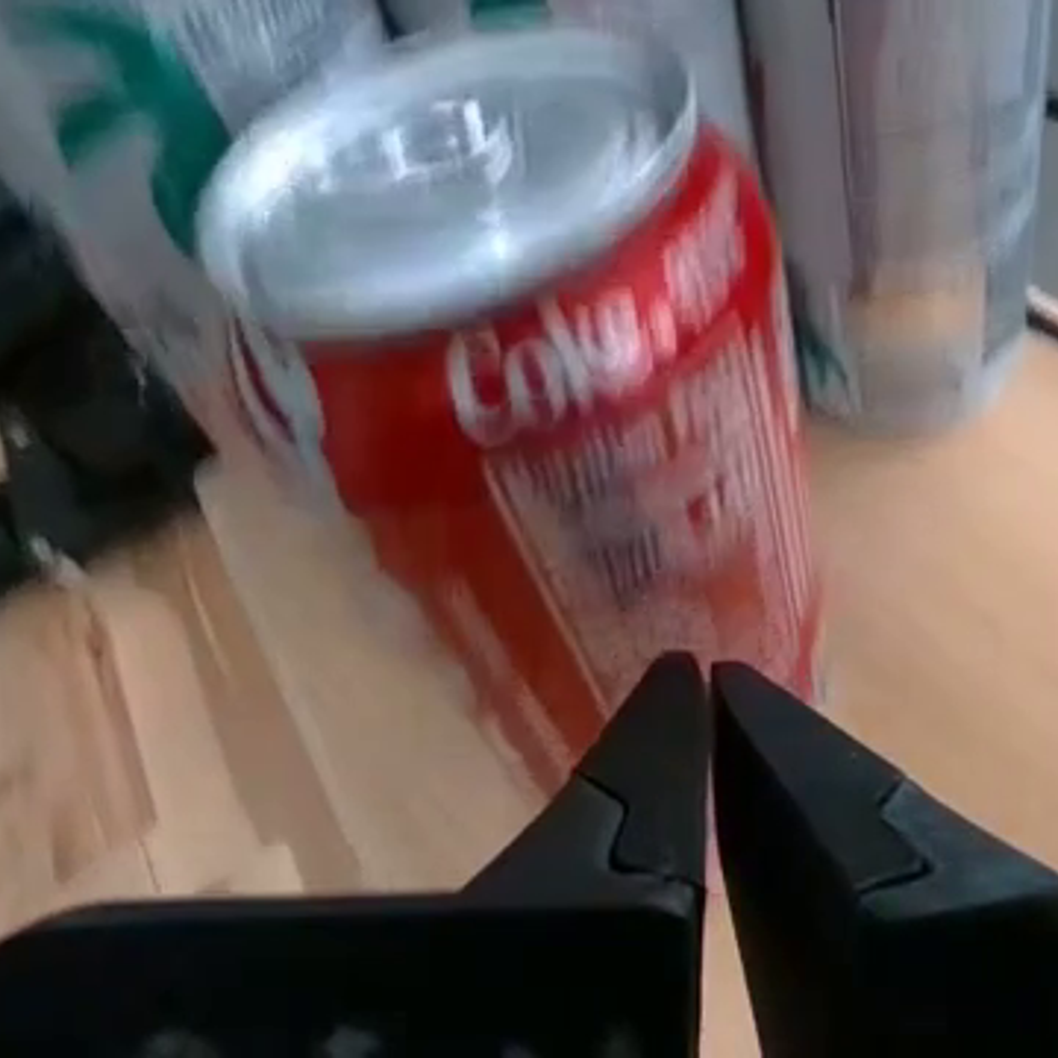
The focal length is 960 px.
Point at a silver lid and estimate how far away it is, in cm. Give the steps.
Pixel: (436, 177)
Edges: (209, 271), (689, 86)
Size in pixels = sqrt((689 - 209)^2 + (271 - 86)^2) = 514 px
Real size: about 5.0 cm
Depth = focal length * real size / size in pixels = 960 * 5.0 / 514 = 9.3 cm
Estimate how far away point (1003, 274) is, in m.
0.192
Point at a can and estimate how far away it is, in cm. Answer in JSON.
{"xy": [489, 251], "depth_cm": 8.6}
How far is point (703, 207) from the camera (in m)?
0.092
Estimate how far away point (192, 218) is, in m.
0.119
